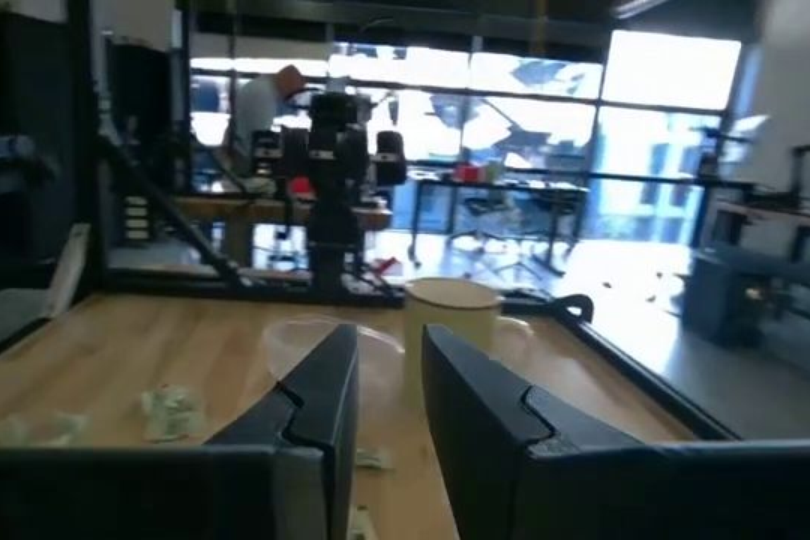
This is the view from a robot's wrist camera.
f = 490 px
(1) How far is the fingertip position from the cup @ (455,302) (centimeters)?
Solution: approximately 35.3 centimetres
